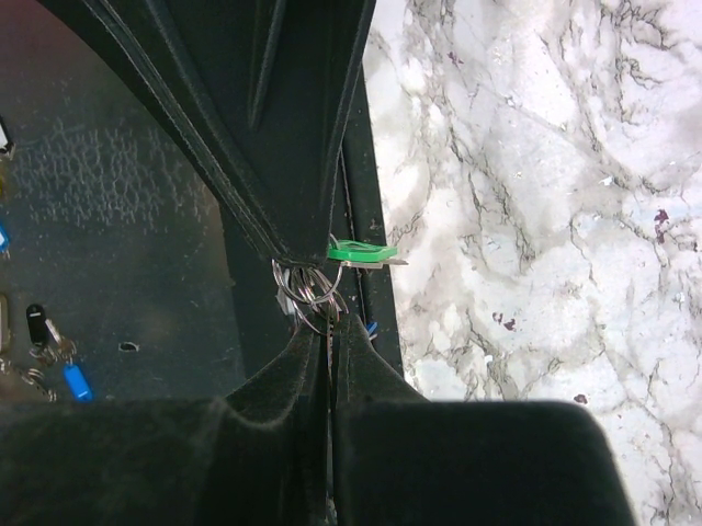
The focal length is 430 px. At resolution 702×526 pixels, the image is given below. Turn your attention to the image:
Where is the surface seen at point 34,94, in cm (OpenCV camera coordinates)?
(-35.1, -18.8, 46.6)

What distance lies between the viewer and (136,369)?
1.492ft

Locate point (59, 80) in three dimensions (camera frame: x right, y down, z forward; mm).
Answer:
(-316, -199, 456)

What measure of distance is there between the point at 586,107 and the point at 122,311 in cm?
47.5

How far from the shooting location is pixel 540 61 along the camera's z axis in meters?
0.331

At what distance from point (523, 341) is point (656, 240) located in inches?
4.85

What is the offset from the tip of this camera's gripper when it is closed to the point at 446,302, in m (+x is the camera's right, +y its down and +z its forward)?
(0.084, 0.012, 0.214)

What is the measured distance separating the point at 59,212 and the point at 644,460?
23.81 inches

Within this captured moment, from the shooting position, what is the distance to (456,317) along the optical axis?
0.362 metres

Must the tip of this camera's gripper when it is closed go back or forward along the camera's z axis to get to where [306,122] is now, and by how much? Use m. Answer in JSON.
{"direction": "back", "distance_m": 0.041}

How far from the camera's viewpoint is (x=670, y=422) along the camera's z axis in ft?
1.060

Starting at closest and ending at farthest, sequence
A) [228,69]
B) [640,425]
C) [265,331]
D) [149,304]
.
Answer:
[228,69]
[640,425]
[265,331]
[149,304]

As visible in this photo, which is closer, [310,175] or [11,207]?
[310,175]

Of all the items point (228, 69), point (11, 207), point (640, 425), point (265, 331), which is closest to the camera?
point (228, 69)

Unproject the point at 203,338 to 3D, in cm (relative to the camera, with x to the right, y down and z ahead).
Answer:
(-15.1, 7.2, 42.9)

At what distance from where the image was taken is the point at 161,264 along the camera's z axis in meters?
0.436

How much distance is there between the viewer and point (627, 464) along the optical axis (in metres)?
0.333

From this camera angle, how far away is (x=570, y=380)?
340 mm

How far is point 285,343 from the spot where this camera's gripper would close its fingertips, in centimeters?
26.8

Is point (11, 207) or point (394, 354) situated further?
point (11, 207)

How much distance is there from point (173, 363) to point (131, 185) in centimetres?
18.8

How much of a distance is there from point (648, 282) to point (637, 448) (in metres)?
0.131

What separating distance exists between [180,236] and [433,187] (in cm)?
25.2

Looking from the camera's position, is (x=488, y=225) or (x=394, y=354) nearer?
(x=488, y=225)

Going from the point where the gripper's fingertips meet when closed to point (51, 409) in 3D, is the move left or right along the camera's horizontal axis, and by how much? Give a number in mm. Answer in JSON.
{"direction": "left", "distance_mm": 18}

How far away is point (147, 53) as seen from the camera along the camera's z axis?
0.092 meters

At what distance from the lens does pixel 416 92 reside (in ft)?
1.174
